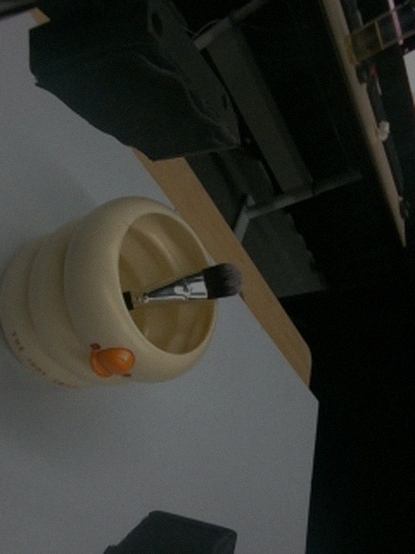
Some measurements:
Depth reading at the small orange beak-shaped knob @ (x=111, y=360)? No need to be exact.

About 17 centimetres from the camera.

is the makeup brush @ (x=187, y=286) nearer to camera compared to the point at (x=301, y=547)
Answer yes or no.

yes

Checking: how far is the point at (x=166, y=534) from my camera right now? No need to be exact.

Somewhere near 8 centimetres.

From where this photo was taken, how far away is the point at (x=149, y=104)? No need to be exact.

7 centimetres, roughly.

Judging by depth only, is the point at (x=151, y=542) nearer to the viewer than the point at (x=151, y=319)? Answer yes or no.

yes

